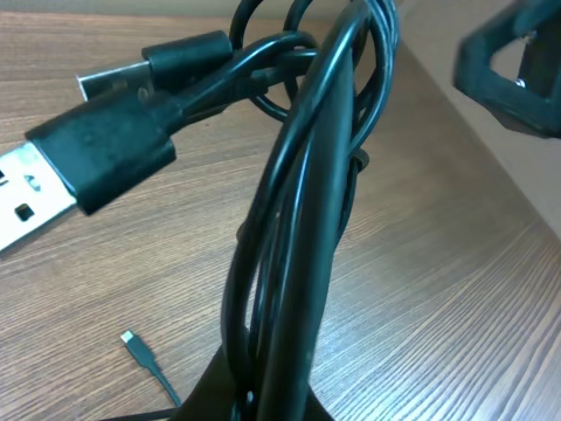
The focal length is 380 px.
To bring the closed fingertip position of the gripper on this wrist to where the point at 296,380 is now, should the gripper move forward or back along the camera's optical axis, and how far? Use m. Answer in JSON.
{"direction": "back", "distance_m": 0.033}

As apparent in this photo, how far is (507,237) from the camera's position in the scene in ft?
2.11

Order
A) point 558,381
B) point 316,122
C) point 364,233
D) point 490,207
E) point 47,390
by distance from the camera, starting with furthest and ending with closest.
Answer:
1. point 490,207
2. point 558,381
3. point 364,233
4. point 47,390
5. point 316,122

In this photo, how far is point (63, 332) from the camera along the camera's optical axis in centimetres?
27.0

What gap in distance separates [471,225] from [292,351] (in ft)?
2.04

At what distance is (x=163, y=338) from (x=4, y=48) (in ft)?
1.06

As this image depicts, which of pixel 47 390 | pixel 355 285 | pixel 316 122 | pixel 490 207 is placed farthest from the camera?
pixel 490 207

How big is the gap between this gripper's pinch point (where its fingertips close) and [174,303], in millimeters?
246

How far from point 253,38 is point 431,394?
1.710 feet

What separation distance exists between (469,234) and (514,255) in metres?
0.10

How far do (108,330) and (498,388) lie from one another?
0.45m

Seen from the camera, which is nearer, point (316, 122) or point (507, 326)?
point (316, 122)

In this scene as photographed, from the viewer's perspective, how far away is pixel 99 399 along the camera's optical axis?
26.2cm

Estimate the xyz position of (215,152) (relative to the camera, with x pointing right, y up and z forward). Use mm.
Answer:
(-74, 65, 424)

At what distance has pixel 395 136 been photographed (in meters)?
0.63

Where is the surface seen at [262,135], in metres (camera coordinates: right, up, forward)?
(-0.023, 0.094, 0.475)

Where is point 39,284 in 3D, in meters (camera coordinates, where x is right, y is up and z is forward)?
(-0.184, -0.057, 0.277)

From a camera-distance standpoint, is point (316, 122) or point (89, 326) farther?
point (89, 326)

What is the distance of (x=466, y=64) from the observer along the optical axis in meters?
0.12

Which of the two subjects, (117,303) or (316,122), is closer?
(316,122)

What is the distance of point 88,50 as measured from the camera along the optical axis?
0.40 m

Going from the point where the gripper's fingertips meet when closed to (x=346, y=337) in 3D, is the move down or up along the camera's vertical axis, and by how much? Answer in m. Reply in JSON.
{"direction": "down", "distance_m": 0.096}

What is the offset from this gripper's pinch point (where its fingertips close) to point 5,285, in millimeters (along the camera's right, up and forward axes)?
(-196, -22, 170)

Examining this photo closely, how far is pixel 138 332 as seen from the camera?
0.30 m

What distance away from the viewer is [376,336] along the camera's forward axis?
412 mm

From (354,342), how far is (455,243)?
258 millimetres

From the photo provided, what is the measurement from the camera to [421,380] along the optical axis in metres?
0.41
